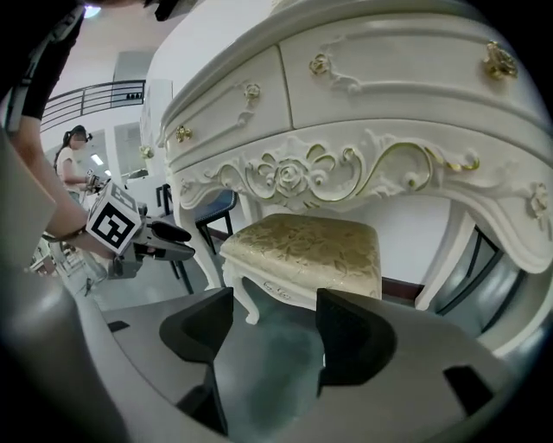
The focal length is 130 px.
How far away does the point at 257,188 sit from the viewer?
140 mm

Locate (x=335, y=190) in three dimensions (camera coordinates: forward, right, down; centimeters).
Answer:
(9.2, 4.7, -2.4)

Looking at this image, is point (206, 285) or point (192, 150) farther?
point (206, 285)

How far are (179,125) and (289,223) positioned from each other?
324 mm

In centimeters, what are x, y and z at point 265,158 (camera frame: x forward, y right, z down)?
(12.1, -0.9, -6.4)

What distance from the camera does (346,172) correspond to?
0.08 meters

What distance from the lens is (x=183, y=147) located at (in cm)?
19.6

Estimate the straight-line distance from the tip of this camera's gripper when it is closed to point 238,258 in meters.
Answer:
0.16

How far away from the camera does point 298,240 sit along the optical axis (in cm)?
25.4

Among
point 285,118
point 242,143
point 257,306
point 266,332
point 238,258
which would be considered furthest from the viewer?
point 257,306

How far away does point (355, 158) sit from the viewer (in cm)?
7.7

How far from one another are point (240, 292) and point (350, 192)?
378 millimetres

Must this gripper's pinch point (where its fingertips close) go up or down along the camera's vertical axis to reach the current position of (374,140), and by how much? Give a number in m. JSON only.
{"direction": "up", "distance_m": 0.107}

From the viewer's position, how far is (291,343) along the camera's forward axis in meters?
0.34

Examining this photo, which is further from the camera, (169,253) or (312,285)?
(169,253)

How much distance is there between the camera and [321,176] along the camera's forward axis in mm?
95

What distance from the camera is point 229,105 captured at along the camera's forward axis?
12.0cm

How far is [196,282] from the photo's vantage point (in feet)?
2.15

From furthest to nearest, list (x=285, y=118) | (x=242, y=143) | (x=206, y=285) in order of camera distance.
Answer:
(x=206, y=285)
(x=242, y=143)
(x=285, y=118)

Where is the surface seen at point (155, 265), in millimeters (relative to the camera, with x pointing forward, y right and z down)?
(825, -975, 349)

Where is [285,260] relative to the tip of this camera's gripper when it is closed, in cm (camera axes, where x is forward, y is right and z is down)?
(9.9, 2.5, 0.9)

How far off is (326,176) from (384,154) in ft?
0.14

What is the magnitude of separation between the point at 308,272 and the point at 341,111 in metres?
0.18

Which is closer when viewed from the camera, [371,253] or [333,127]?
[333,127]

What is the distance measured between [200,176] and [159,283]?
91.9 cm

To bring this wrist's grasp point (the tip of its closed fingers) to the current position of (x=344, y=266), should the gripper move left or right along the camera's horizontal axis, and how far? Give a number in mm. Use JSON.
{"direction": "right", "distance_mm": 111}
